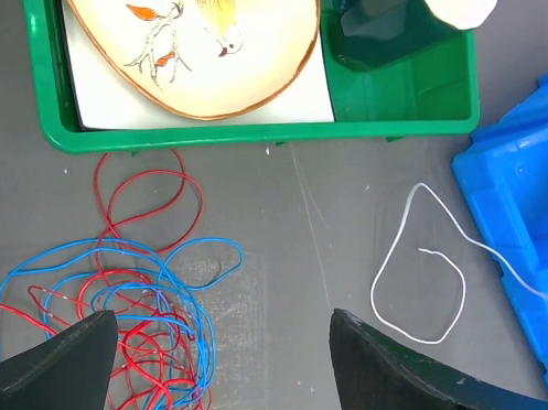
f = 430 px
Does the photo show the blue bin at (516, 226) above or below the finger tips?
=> The blue bin at (516, 226) appears above the finger tips in the photo.
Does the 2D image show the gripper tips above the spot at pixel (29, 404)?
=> Yes.
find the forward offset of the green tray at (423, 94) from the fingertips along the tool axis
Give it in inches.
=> Still 13 in.
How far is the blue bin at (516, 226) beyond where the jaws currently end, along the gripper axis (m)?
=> Roughly 0.22 m ahead of the tips.
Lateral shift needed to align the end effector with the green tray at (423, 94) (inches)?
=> It comes to 8 in to the right.
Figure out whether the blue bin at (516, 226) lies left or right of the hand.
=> right
